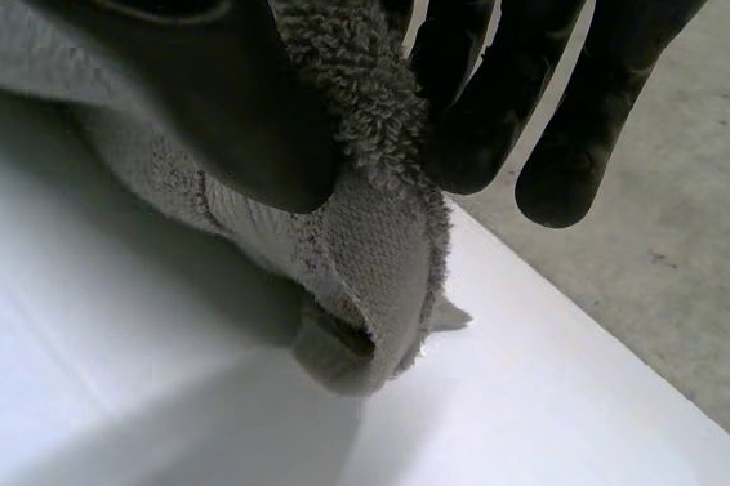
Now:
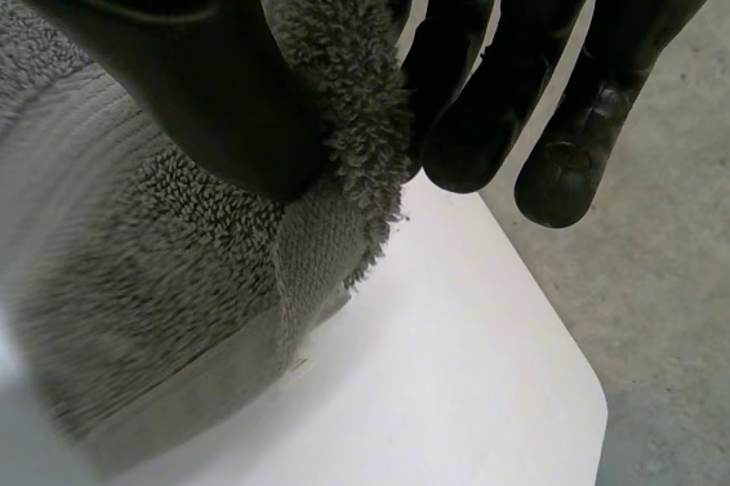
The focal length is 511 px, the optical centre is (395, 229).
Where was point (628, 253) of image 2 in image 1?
[727, 302]
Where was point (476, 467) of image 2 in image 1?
out of view
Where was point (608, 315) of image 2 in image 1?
[728, 373]
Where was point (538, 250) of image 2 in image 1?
[630, 324]
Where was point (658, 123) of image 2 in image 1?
[712, 169]
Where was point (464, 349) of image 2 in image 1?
[624, 448]
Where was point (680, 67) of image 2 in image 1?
[715, 114]
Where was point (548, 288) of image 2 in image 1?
[654, 360]
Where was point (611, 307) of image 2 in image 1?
[729, 363]
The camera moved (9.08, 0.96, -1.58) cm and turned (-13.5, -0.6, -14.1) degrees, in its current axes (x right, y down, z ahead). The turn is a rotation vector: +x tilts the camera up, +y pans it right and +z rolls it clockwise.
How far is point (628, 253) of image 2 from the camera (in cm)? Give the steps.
Match in image 1: (727, 302)
Lens distortion: small
Without the rotation = (727, 302) rotated by (13.5, 0.6, 14.1) degrees = (714, 260)
Disparity in x = 714 − 628 = 86 px
Pixels from centre = 714 − 395 = 319 px
Depth = (focal length × move right − pixels from centre × move ahead) ÷ disparity = (511 × 9.08 − 319 × (-1.58)) ÷ 86 = (4639.88 − (-504.02)) ÷ 86 = 5143.9 ÷ 86 = 59.8 cm
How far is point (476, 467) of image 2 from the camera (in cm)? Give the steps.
Match in image 1: out of view, so can't triangulate
Estimated depth ≈ 40.5 cm
